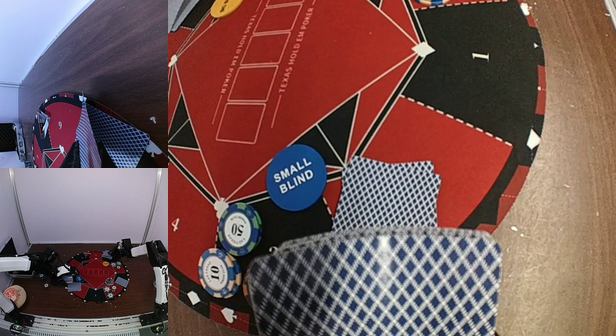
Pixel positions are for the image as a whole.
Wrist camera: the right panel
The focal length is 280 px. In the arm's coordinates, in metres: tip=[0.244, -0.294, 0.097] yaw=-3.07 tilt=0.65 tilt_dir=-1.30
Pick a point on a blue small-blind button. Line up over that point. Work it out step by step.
Blue small-blind button: at (296, 177)
Spot straight below the gripper: (391, 324)
Error right in the image ≈ -0.080 m
Error up in the image ≈ 0.074 m
Image right, in the arm's axes = (cos(yaw), sin(yaw)) = (cos(-3.07), sin(-3.07)) = (-0.997, -0.072)
Image up, in the arm's axes = (-sin(yaw), cos(yaw)) = (0.072, -0.997)
Move = error right × image right + error up × image up = -0.080 × (-0.997, -0.072) + 0.074 × (0.072, -0.997) = (0.085, -0.068) m
Target = tip + move = (0.244, -0.294) + (0.085, -0.068) = (0.329, -0.362) m
Distance to move = √(0.085² + (-0.068)²) = 0.109 m
Lined up before the move (within 0.02 m)? 0.109 ≥ 0.02, so no
